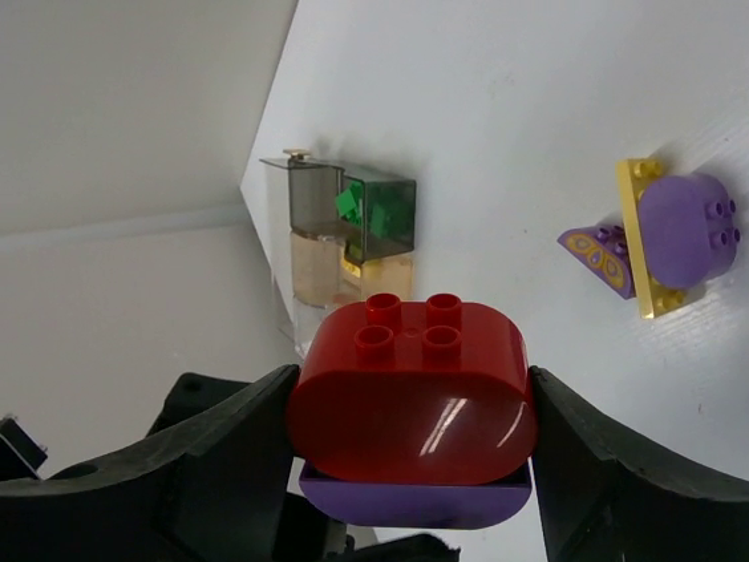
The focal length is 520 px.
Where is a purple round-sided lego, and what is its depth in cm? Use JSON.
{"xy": [691, 238], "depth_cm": 28.1}
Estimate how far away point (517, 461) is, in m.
0.13
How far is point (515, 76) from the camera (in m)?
0.39
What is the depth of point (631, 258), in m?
0.31
